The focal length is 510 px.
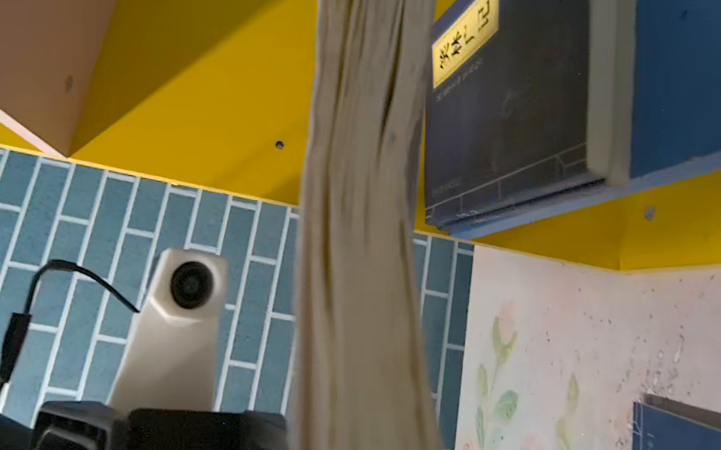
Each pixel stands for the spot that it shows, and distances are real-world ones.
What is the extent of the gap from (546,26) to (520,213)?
8.8 centimetres

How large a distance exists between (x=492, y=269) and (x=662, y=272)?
0.881 feet

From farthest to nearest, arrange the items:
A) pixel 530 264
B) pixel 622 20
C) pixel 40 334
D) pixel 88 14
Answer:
pixel 40 334, pixel 530 264, pixel 88 14, pixel 622 20

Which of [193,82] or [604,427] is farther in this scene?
[604,427]

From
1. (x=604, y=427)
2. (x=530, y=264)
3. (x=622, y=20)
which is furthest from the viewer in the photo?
(x=530, y=264)

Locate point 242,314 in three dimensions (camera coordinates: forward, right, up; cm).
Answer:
(68.5, -15.1, -10.5)

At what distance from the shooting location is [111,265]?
660mm

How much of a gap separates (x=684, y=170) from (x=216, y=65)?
11.24 inches

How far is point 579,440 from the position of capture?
42.9cm

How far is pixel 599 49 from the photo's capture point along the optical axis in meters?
0.18

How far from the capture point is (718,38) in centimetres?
15.3

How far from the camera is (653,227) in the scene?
14.15 inches

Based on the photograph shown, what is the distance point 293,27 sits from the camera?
359 mm

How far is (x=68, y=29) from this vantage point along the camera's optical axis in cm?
27.7

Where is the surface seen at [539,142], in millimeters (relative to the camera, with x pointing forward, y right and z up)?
(213, 75, 33)

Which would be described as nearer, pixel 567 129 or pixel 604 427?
pixel 567 129

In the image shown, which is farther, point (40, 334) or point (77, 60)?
point (40, 334)

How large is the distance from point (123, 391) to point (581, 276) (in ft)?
1.22

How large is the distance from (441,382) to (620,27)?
59.6cm

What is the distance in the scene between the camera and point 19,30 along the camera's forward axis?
0.23 meters

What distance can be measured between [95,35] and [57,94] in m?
0.05

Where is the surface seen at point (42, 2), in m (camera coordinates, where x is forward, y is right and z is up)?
(0.244, -0.157, 0.104)

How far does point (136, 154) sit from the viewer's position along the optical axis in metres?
0.33
